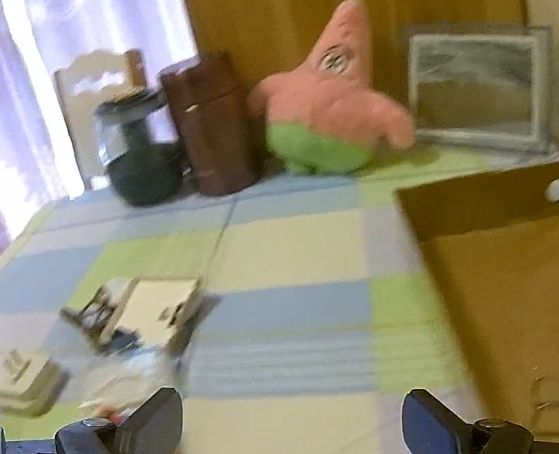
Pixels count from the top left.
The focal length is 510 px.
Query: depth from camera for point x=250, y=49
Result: 73.5 centimeters
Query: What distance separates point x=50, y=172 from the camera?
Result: 177.4 centimeters
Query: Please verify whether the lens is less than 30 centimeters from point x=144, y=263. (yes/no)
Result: No
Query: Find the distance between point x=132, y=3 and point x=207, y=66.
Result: 104.3 centimeters
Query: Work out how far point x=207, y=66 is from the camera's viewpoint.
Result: 66.4 centimeters
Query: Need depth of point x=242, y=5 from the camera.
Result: 70.5 centimeters
